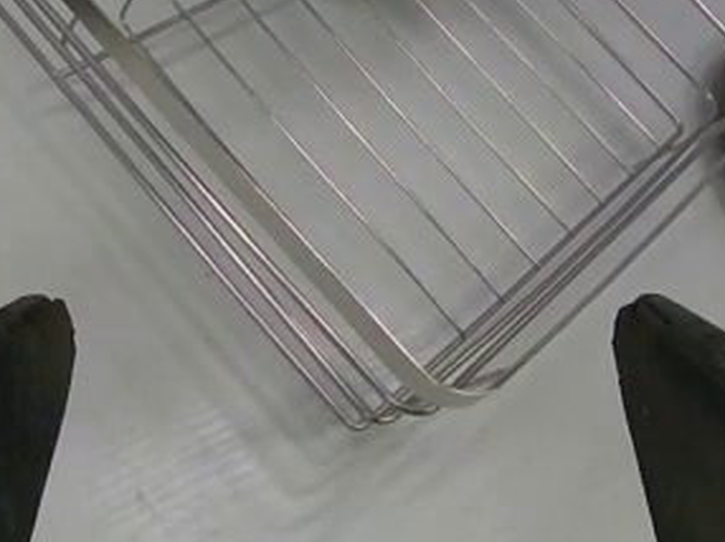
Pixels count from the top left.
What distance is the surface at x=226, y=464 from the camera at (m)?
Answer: 0.398
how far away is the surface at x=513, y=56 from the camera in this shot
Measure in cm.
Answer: 55.4
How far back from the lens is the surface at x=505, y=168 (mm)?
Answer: 515
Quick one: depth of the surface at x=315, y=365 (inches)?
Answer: 16.9
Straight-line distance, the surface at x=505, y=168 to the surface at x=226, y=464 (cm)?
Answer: 21.7
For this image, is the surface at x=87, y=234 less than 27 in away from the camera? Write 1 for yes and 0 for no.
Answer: 1
